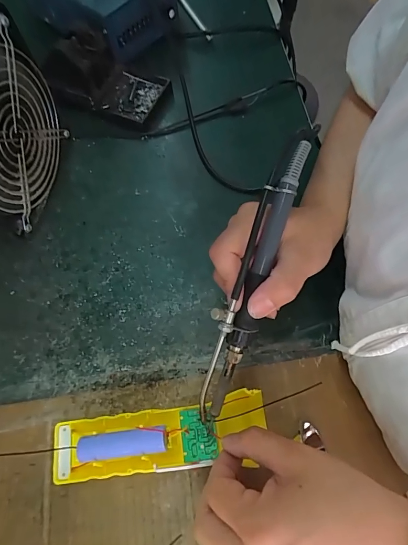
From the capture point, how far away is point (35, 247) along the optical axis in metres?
0.334

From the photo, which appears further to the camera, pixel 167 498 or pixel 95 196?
pixel 95 196

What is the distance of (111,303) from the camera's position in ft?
1.053

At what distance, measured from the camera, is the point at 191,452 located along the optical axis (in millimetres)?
247

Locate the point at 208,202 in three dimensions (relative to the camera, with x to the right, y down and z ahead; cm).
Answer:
(0.5, -7.3, 35.9)

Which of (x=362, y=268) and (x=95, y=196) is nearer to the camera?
(x=362, y=268)

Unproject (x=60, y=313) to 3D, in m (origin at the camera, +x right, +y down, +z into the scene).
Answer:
(-0.131, 0.037, 0.316)

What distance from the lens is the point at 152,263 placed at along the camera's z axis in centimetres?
33.7

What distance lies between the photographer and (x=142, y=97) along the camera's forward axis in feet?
1.253

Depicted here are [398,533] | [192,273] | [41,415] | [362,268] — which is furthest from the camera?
[192,273]

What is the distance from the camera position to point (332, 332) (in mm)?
306

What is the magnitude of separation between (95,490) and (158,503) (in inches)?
1.89

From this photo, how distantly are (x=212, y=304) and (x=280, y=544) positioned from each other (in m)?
0.186

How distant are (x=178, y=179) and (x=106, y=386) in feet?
0.713

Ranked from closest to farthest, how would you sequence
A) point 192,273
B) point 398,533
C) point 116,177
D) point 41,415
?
point 398,533
point 41,415
point 192,273
point 116,177

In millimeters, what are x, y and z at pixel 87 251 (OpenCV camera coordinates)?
(-113, -20, 338)

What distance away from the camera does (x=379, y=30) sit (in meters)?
0.263

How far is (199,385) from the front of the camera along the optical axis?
0.953 ft

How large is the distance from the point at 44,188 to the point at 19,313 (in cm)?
12.3

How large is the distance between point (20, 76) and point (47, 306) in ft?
0.626

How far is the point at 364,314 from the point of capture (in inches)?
9.34

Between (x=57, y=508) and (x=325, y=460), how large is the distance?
7.83 inches

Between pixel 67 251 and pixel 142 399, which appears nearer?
pixel 142 399
